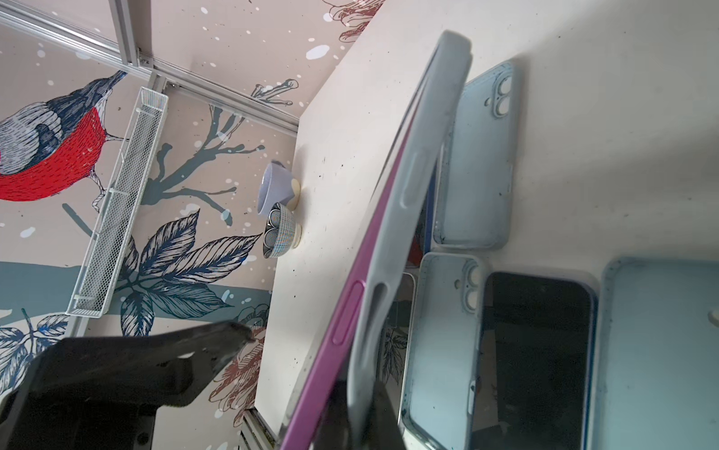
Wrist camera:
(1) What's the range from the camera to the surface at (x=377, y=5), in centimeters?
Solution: 54.9 cm
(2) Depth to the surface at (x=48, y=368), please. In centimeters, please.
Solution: 12.2 cm
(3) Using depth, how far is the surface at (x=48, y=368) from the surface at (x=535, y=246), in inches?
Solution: 10.5 in
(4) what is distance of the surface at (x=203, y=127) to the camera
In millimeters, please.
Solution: 799 mm
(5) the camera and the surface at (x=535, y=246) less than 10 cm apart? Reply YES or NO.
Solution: NO
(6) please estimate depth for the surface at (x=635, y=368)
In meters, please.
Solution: 0.155 m
